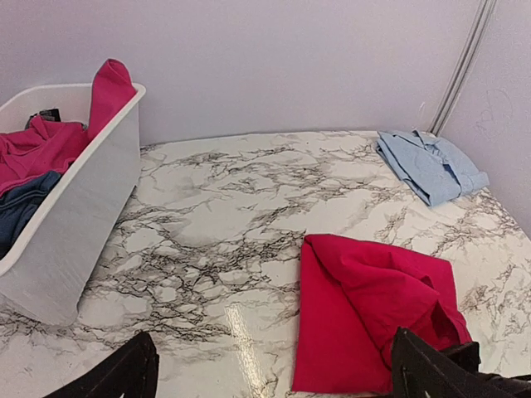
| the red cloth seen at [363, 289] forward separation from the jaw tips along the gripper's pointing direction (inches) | 7.7 |
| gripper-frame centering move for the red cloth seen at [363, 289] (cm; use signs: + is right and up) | +11.7, -15.0 |
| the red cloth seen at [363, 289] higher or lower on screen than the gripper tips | higher |
